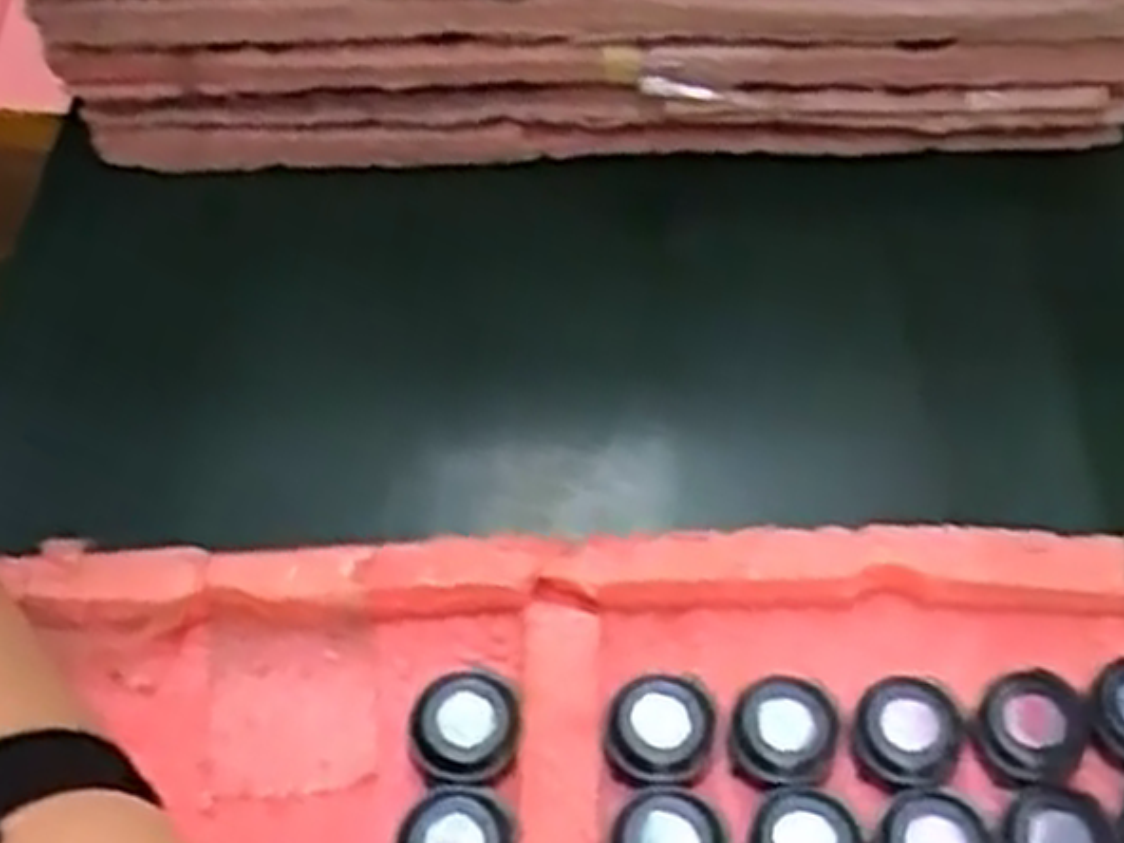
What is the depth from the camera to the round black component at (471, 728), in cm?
38.8
